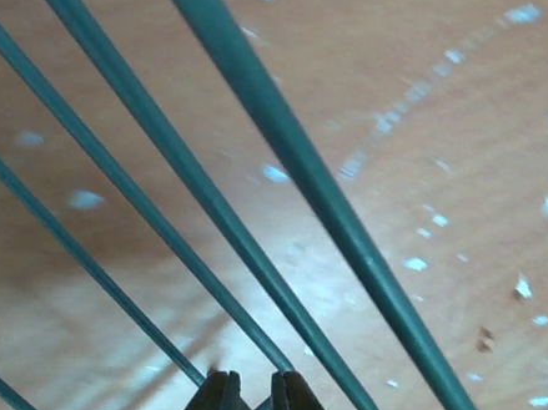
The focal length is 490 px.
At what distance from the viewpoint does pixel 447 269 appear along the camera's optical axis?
6.28 inches

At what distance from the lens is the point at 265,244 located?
0.13 metres

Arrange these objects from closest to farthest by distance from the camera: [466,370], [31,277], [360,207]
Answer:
[31,277]
[360,207]
[466,370]

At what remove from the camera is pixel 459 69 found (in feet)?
0.48

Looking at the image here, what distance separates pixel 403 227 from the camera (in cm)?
15.0

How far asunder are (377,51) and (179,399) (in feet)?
0.36

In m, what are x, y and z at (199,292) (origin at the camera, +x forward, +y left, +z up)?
(0.130, 0.020, -0.023)

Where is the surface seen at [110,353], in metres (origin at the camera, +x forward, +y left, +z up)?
(0.124, 0.043, -0.039)

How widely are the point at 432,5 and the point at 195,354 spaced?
0.12 meters

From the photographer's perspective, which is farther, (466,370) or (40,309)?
(466,370)

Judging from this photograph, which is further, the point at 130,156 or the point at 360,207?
the point at 360,207

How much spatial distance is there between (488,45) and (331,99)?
0.175 ft

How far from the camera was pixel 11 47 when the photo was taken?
0.336 ft

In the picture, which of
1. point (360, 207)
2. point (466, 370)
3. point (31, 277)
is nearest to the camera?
point (31, 277)

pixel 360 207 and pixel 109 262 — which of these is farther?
pixel 360 207

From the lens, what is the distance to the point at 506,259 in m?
0.17

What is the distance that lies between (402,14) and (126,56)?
74 mm

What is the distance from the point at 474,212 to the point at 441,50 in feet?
0.17

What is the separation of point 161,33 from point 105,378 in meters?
0.09

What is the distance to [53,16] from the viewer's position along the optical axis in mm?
104

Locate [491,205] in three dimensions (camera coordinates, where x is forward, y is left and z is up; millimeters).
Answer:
(160, -70, 0)

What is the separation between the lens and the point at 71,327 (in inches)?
4.70

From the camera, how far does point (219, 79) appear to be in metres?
0.12
